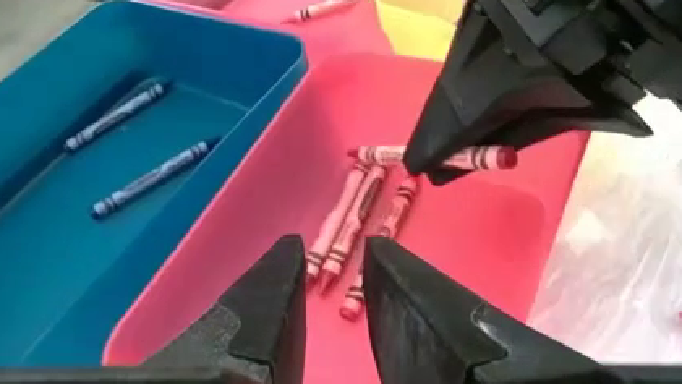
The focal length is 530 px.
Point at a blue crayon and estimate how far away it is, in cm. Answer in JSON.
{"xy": [177, 159], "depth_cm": 32.5}
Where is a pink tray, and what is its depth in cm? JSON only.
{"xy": [480, 229], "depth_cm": 25.9}
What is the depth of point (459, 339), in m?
0.064
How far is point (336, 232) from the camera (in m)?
0.273
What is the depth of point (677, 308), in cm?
21.1
